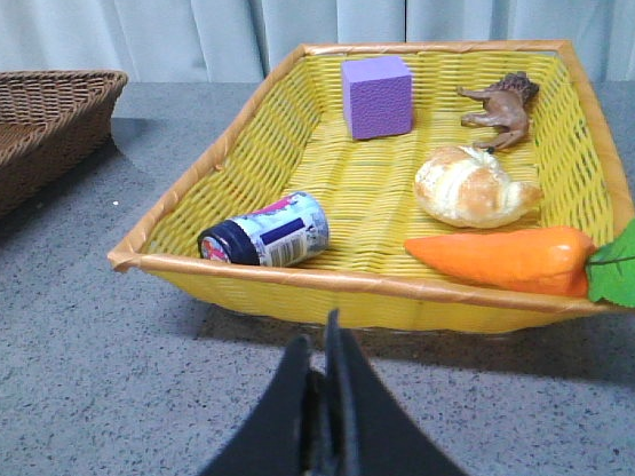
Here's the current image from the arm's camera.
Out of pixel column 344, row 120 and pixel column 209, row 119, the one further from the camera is pixel column 209, row 119.
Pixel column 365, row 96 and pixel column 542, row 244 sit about 282 millimetres from each other.
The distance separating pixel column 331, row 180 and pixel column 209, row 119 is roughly 248 millimetres.
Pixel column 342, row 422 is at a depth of 83 millimetres.
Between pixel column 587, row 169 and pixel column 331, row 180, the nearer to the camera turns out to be pixel column 587, row 169.
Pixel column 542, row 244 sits 297 millimetres from the camera.
